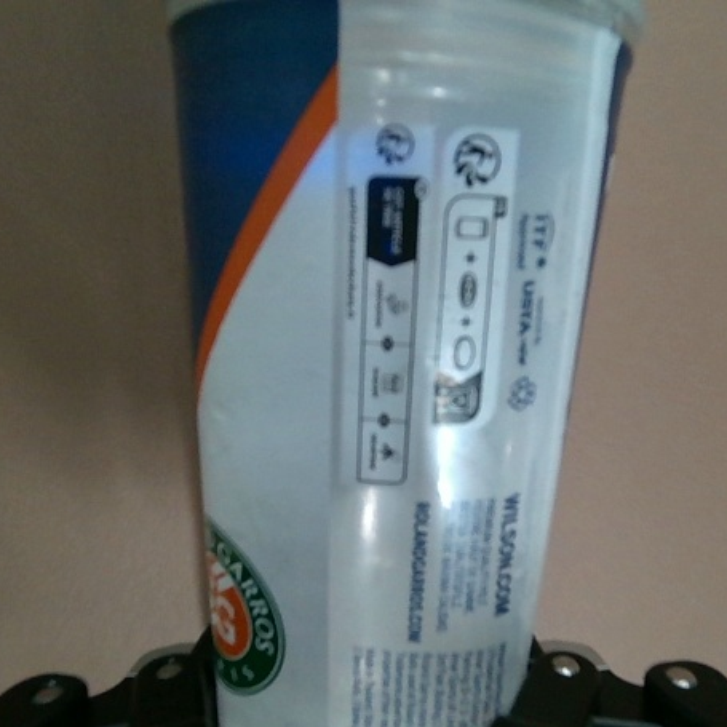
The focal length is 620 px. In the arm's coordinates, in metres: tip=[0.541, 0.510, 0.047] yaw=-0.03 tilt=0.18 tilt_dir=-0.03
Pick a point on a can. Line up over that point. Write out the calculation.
Can: pixel (397, 158)
Spot straight below the gripper: (356, 553)
Gap right in the image ≈ -0.005 m, after correcting for the viewing angle (in raw pixels, the point is right of the landing spot)
Gap up in the image ≈ 0.097 m
Image right, in the arm's axes = (cos(yaw), sin(yaw)) = (cos(-0.03), sin(-0.03)) = (1.000, -0.030)
Image up, in the arm's axes = (-sin(yaw), cos(yaw)) = (0.030, 1.000)
Move = gap right × image right + gap up × image up = -0.005 × (1.000, -0.030) + 0.097 × (0.030, 1.000) = (-0.002, 0.097) m
New position = tip + move = (0.541, 0.510) + (-0.002, 0.097) = (0.539, 0.607) m
Length of the move = √((-0.002)² + 0.097²) = 0.097 m
Lined up to begin with (within 0.02 m)? 0.097 ≥ 0.02, so no
